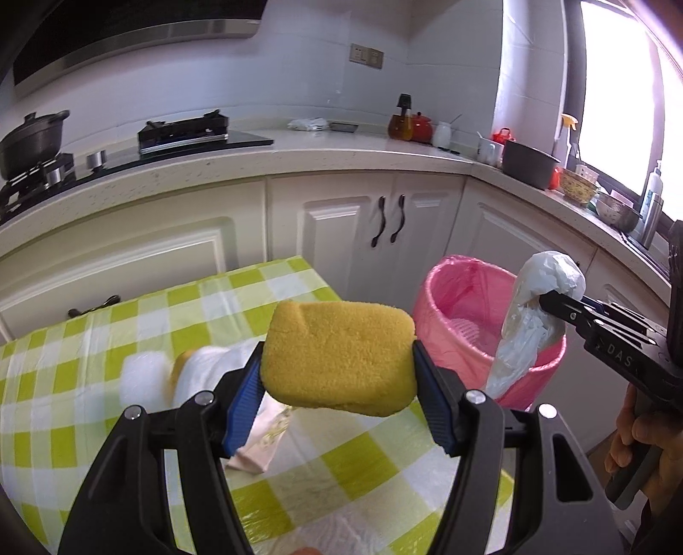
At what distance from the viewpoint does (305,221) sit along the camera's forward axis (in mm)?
498

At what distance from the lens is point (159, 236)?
348 millimetres

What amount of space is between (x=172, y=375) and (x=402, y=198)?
58.3 centimetres

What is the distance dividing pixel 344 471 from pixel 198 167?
40.7 centimetres

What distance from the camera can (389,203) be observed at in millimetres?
590

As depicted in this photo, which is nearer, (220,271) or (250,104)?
(220,271)

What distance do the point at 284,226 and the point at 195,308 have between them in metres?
0.222

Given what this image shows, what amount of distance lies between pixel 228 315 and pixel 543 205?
714 mm

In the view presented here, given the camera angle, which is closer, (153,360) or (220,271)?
(153,360)

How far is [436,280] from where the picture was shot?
385mm

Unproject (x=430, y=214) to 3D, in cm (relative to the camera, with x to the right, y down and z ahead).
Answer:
(25.6, -18.8, 70.3)

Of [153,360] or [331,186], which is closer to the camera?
[153,360]

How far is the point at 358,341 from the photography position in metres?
0.108

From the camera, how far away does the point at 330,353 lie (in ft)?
0.343

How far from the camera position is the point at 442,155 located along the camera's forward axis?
0.614 m

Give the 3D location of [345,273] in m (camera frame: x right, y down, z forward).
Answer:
(0.013, -0.020, 0.640)

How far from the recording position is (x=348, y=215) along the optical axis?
547 mm
